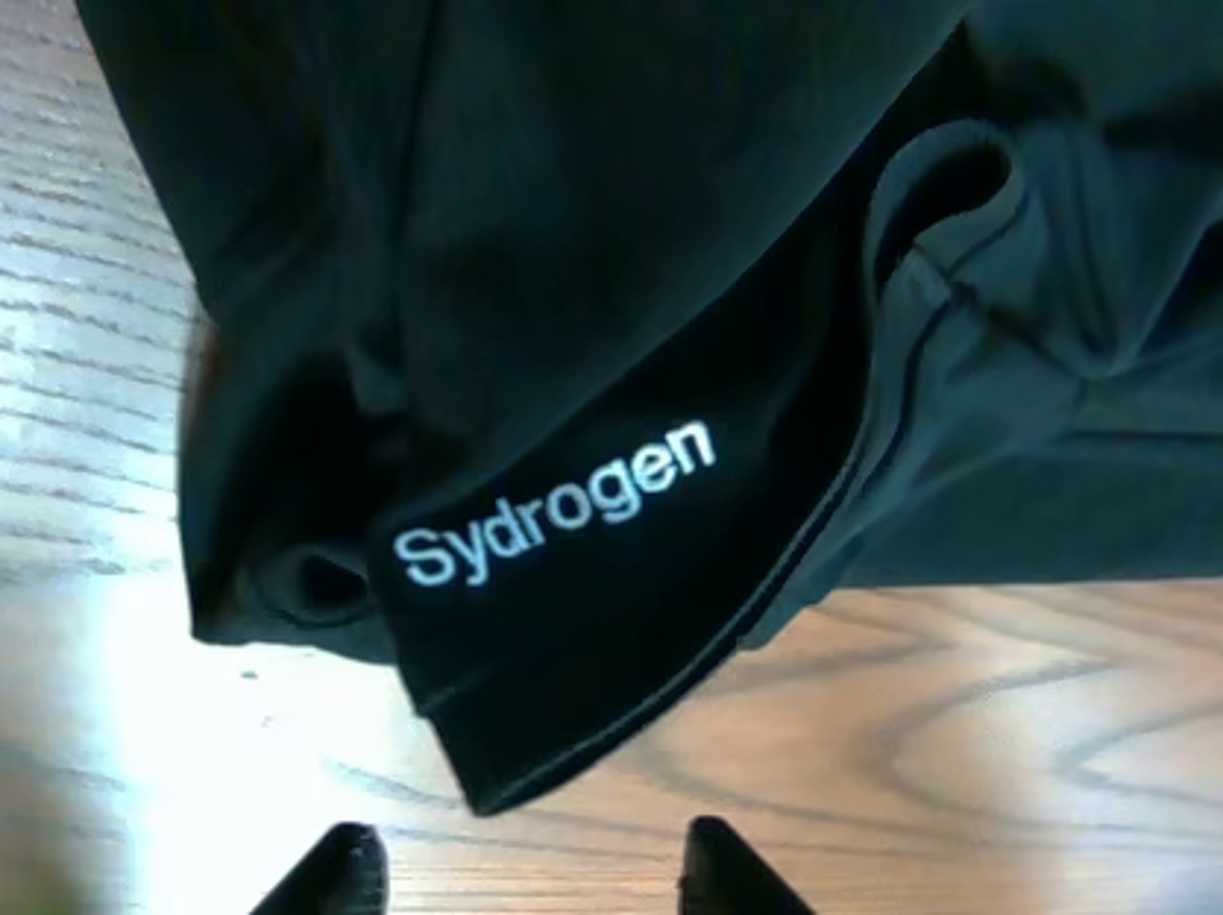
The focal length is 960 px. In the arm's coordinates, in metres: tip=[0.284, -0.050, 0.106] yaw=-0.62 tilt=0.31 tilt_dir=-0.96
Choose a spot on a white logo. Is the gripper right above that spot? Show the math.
White logo: at (438, 555)
Where the gripper would land: (399, 585)
Gap right in the picture ≈ 0.006 m
Gap up in the picture ≈ 0.003 m
Picture right, in the arm's axes = (cos(yaw), sin(yaw)) = (cos(-0.62), sin(-0.62)) = (0.814, -0.581)
Picture up, in the arm's axes = (-sin(yaw), cos(yaw)) = (0.581, 0.814)
Move = gap right × picture right + gap up × picture up = 0.006 × (0.814, -0.581) + 0.003 × (0.581, 0.814) = (0.007, -0.001) m
Target = tip + move = (0.284, -0.050) + (0.007, -0.001) = (0.291, -0.051) m
Length of the move = √(0.007² + (-0.001)²) = 0.007 m
Lined up (within 0.02 m)? 0.007 < 0.02, so yes
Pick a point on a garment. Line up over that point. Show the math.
Garment: at (746, 306)
Where the gripper would land: (399, 585)
Gap right in the picture ≈ 0.060 m
Gap up in the picture ≈ 0.030 m
Picture right, in the arm's axes = (cos(yaw), sin(yaw)) = (cos(-0.62), sin(-0.62)) = (0.814, -0.581)
Picture up, in the arm's axes = (-sin(yaw), cos(yaw)) = (0.581, 0.814)
Move = gap right × picture right + gap up × picture up = 0.060 × (0.814, -0.581) + 0.030 × (0.581, 0.814) = (0.066, -0.010) m
Target = tip + move = (0.284, -0.050) + (0.066, -0.010) = (0.350, -0.060) m
Length of the move = √(0.066² + (-0.010)²) = 0.067 m
Already lined up (within 0.02 m)? 0.067 ≥ 0.02, so no
